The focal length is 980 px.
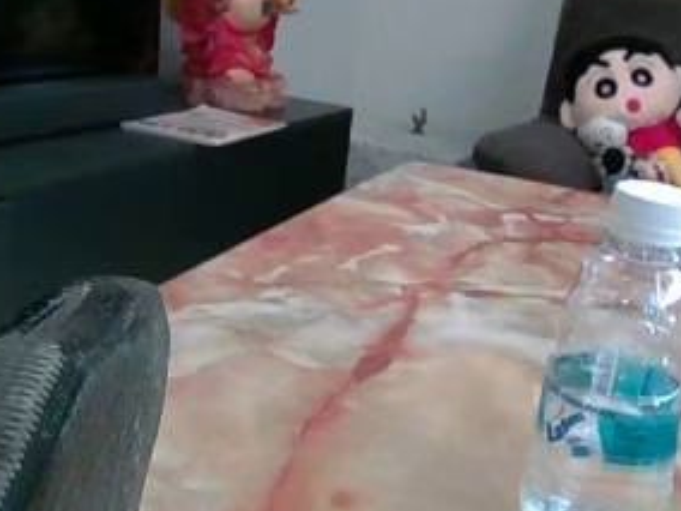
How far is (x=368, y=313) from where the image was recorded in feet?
1.830

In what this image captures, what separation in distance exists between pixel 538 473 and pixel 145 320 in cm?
27.8

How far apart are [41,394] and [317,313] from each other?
0.480 metres

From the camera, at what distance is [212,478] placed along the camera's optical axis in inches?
14.81

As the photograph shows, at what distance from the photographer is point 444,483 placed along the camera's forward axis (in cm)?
39.0

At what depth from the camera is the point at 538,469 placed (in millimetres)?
348

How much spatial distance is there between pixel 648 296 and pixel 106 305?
10.23 inches

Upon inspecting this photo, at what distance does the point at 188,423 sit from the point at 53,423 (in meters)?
0.353

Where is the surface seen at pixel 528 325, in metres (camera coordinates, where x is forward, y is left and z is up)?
(0.567, -0.110, -0.041)

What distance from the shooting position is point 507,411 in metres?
0.457

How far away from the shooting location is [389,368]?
19.36 inches

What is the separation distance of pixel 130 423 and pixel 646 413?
0.263 metres

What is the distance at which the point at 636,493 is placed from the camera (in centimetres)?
33.0

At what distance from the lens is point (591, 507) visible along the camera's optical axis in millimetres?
335

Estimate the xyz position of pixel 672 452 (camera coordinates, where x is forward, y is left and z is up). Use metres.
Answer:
(0.330, -0.113, -0.067)

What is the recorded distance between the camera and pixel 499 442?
428 millimetres

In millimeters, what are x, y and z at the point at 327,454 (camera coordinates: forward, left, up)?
(402, 5, -82)

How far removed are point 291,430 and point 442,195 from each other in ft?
1.526
